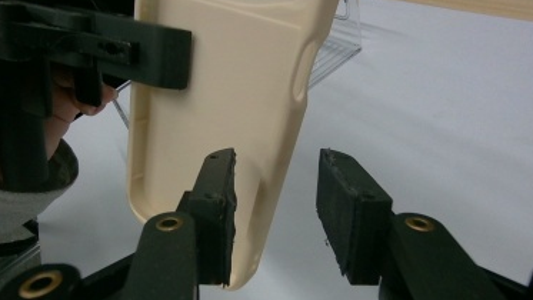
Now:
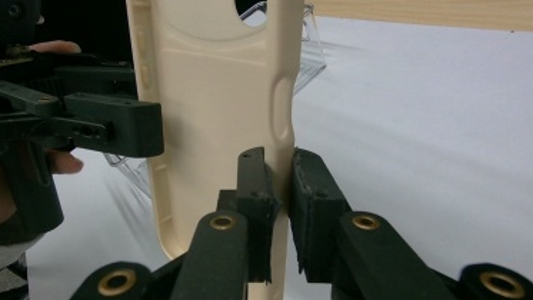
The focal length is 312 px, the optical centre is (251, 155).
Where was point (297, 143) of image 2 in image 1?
[326, 127]
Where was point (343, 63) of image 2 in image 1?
[381, 48]
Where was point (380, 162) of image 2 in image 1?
[413, 157]
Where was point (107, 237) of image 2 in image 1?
[124, 201]
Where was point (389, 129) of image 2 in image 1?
[425, 123]
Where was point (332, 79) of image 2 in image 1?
[367, 63]
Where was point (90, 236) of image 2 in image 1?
[107, 198]
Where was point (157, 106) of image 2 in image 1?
moved
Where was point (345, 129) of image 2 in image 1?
[377, 118]
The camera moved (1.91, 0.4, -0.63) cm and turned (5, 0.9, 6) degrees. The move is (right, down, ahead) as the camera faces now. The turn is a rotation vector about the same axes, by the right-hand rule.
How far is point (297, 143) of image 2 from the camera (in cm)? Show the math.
In image 1: (326, 127)
Lens distortion: small
Without the rotation = (326, 127) rotated by (-5, -0.9, -6) degrees = (319, 147)
Disparity in x = 319 - 297 = 22 px
Pixels from centre = 319 - 251 = 68 px
Depth = (focal length * move right - pixels from centre * move ahead) / disparity = (312 * 1.91 - 68 * (-0.63)) / 22 = (595.92 - (-42.84)) / 22 = 638.76 / 22 = 29.0 cm
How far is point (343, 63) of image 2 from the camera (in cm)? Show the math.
In image 1: (381, 48)
Lens distortion: small
Without the rotation = (381, 48) rotated by (-5, -0.9, -6) degrees = (362, 66)
Disparity in x = 362 - 343 = 19 px
Pixels from centre = 362 - 251 = 111 px
Depth = (focal length * move right - pixels from centre * move ahead) / disparity = (312 * 1.91 - 111 * (-0.63)) / 19 = (595.92 - (-69.93)) / 19 = 665.85 / 19 = 35.0 cm
